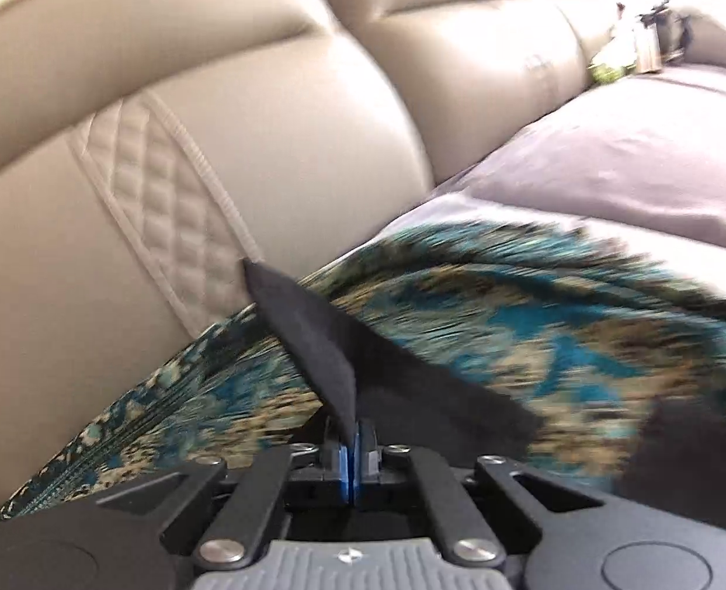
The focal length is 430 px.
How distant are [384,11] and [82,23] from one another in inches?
15.75

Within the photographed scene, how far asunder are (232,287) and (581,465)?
0.975ft

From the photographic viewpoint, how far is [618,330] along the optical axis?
0.22 meters

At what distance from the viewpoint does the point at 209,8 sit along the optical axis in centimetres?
37.4

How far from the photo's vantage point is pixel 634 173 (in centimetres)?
42.9

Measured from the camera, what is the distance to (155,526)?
5.7 centimetres

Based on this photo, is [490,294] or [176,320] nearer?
[490,294]

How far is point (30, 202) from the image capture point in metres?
0.27

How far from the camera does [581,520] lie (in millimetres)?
58

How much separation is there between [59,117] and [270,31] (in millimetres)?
251

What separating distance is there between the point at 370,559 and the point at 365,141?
0.46 m

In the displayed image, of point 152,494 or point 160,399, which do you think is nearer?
point 152,494

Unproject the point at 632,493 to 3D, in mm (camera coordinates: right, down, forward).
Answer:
(113, 80, 142)

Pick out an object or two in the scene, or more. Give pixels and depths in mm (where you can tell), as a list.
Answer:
- throw [561,346]: 233 mm
- mauve cloth [648,165]: 431 mm
- pants [321,346]

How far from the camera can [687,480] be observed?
137 millimetres

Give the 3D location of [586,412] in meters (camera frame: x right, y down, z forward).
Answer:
(0.110, 0.056, 0.189)

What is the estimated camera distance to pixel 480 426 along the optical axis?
191mm
